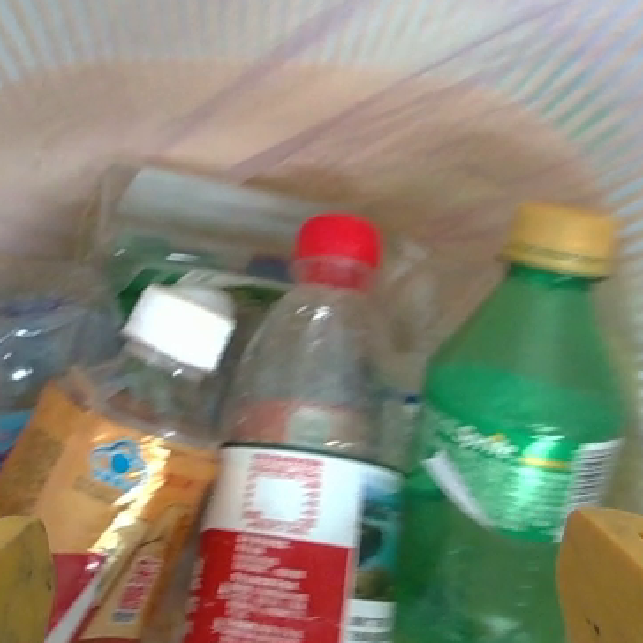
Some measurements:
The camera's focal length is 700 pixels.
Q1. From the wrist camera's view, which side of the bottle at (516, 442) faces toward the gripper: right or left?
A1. left

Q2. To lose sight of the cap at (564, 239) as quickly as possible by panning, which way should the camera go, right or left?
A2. left

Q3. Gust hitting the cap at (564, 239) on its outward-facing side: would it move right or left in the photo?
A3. left

